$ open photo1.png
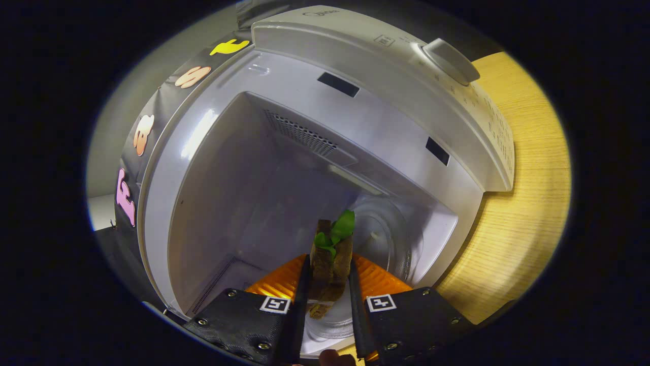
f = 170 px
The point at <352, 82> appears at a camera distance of 0.074 m.
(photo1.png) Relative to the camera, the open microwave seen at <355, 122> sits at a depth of 0.080 m.
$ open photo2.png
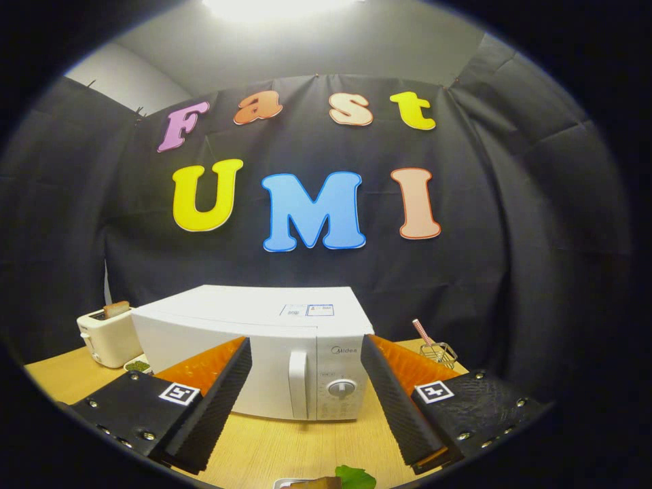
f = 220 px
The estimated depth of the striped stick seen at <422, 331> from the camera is 0.439 m.
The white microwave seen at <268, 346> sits 0.256 m from the camera.
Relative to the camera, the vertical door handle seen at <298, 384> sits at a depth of 0.228 m.
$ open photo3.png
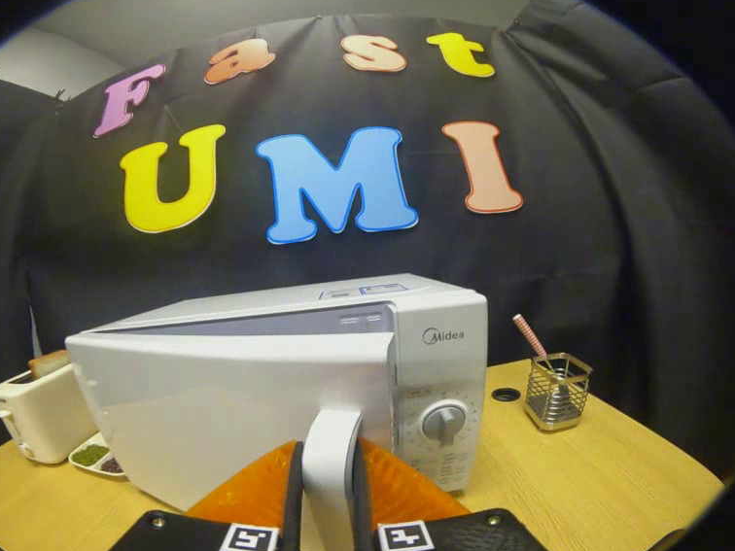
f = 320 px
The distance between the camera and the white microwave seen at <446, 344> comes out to 0.238 m.
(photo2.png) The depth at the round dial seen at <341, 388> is 0.255 m.
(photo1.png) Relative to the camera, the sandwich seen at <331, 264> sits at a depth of 0.107 m.
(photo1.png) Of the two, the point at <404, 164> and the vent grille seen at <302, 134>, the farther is the vent grille seen at <302, 134>.
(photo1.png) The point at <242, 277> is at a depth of 0.243 m.
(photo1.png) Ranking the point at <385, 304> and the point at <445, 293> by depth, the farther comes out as the point at <445, 293>.
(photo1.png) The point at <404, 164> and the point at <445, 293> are 0.142 m apart.
